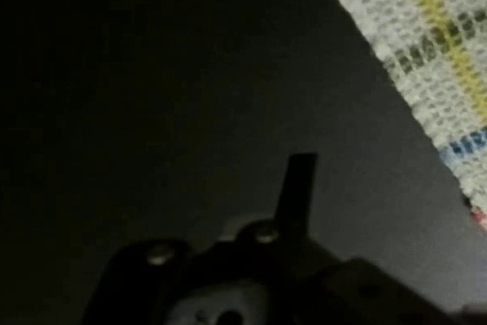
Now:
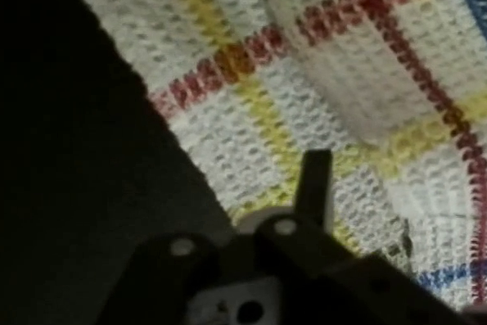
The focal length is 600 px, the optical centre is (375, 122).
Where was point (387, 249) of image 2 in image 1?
[473, 13]
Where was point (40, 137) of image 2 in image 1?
out of view
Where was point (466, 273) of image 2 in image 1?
out of view
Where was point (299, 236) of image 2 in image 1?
on the gripper
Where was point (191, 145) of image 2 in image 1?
out of view
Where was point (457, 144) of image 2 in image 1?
out of view
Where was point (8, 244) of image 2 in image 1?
out of view
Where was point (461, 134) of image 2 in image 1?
out of view
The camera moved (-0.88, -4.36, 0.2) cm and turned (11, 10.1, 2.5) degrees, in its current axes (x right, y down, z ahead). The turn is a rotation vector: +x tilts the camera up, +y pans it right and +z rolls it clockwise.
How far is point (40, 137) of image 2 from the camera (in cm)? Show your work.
Match in image 1: out of view, so can't triangulate
Depth by eye ~ 16.2 cm
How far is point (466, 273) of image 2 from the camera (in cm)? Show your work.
Match in image 1: out of view, so can't triangulate
Depth by eye ~ 21.6 cm
